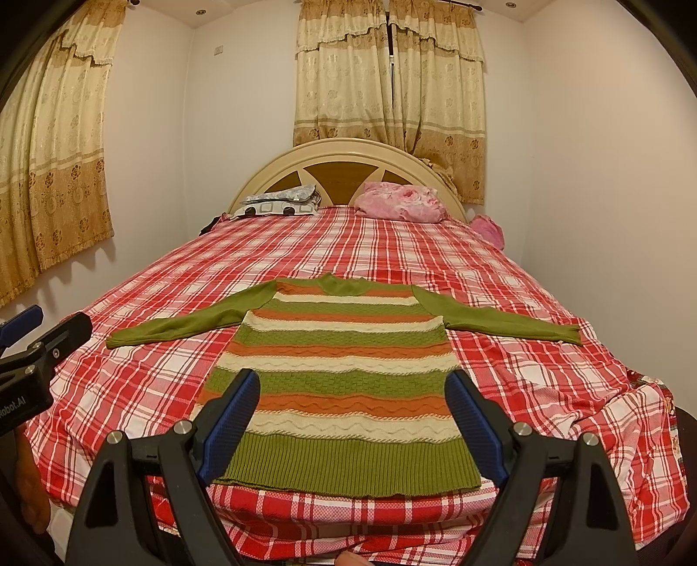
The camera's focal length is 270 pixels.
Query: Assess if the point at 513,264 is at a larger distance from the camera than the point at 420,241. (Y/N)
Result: N.
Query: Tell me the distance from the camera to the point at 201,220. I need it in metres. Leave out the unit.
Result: 2.12
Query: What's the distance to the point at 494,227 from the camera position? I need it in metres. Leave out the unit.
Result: 1.77
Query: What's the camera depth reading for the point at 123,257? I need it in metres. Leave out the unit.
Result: 1.39
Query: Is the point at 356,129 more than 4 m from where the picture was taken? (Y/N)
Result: N.
